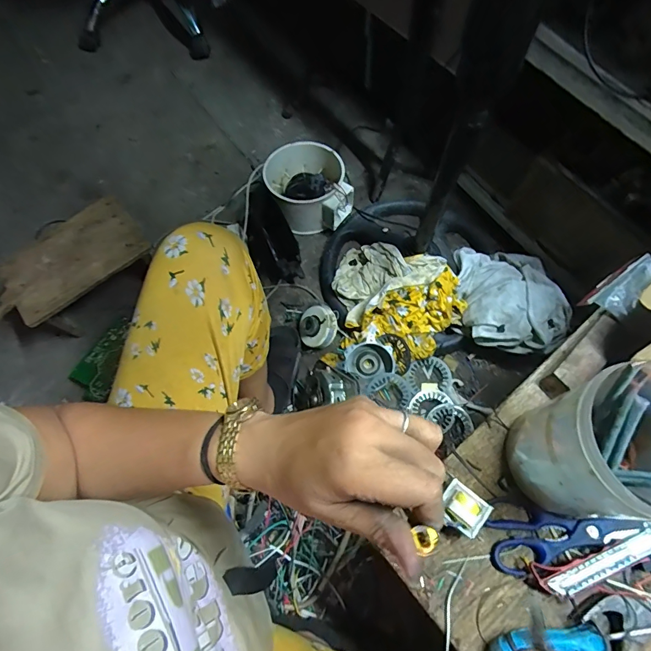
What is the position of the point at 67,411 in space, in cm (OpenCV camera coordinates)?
(-22.3, 7.4, 34.1)

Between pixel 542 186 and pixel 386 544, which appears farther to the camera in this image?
pixel 542 186

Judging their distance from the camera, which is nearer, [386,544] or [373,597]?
[386,544]

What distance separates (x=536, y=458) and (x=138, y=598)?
40.5 cm

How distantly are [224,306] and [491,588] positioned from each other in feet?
1.435

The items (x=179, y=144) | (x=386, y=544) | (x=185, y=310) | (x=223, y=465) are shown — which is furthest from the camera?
(x=179, y=144)

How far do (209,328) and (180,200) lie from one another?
0.774 m

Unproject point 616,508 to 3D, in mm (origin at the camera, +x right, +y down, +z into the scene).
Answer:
(274, 172, 384)

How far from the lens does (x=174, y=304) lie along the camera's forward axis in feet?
1.472

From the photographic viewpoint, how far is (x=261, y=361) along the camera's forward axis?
2.045ft

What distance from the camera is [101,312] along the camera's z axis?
0.945 m

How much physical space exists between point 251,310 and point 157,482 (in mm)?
255

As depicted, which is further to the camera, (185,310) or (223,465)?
(185,310)

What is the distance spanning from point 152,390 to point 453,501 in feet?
1.184

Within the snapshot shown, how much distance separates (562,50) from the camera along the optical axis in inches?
26.00

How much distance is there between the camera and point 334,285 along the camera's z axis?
0.927 metres

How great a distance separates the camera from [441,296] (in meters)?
0.857

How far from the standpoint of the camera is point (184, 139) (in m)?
1.178

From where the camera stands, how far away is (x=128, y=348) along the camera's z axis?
0.460 m

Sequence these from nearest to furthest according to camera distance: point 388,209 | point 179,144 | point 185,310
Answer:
1. point 185,310
2. point 388,209
3. point 179,144

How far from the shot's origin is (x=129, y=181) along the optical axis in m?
1.123

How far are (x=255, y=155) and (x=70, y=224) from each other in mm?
535

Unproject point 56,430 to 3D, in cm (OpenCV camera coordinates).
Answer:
(-22.2, 8.6, 32.6)
